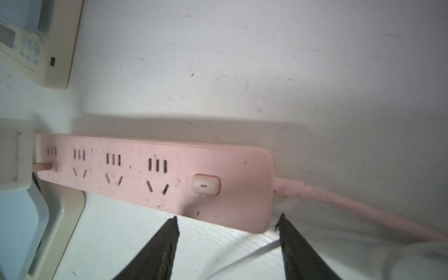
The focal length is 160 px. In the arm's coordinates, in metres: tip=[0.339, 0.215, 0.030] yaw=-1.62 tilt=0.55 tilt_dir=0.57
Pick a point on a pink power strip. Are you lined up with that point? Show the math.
Pink power strip: pixel (210, 183)
Where the gripper would land: (226, 228)
Error right in the image ≈ -0.008 m
Error up in the image ≈ 0.026 m
Image right, in the arm's axes = (cos(yaw), sin(yaw)) = (cos(-1.62), sin(-1.62)) = (-0.049, -0.999)
Image up, in the arm's axes = (-sin(yaw), cos(yaw)) = (0.999, -0.049)
Move = error right × image right + error up × image up = -0.008 × (-0.049, -0.999) + 0.026 × (0.999, -0.049) = (0.026, 0.007) m
New position = tip + move = (0.339, 0.215) + (0.026, 0.007) = (0.365, 0.222) m
Distance to move = √(0.026² + 0.007²) = 0.027 m
Lined up (within 0.02 m)? 0.027 ≥ 0.02, so no
